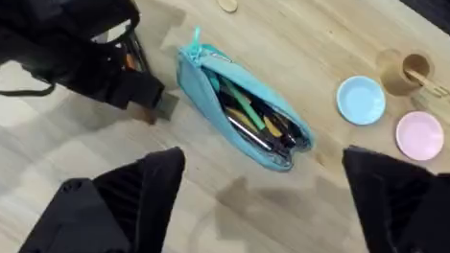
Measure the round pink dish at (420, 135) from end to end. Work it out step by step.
True span ≈ 7.9 cm
Opposite edges: (420, 111), (420, 160)
Span in the image = 160 - 111 = 49 px
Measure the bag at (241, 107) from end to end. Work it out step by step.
True span ≈ 21.3 cm
Opposite edges: (178, 56), (294, 151)
Span in the image = √((294 - 178)² + (151 - 56)²) = 150 px
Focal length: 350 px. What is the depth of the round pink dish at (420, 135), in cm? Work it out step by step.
Distance = focal length × true span / span in the image = 350 × 7.9 / 49 = 56.4 cm
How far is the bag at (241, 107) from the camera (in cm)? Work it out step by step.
Distance = focal length × true span / span in the image = 350 × 21.3 / 150 = 49.7 cm
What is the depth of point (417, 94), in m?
0.581
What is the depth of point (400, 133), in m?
0.560
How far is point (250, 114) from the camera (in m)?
0.508
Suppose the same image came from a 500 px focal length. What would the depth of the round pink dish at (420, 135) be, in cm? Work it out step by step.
Distance = focal length × true span / span in the image = 500 × 7.9 / 49 = 80.6 cm
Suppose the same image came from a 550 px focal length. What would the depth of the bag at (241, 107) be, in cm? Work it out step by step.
Distance = focal length × true span / span in the image = 550 × 21.3 / 150 = 78.1 cm
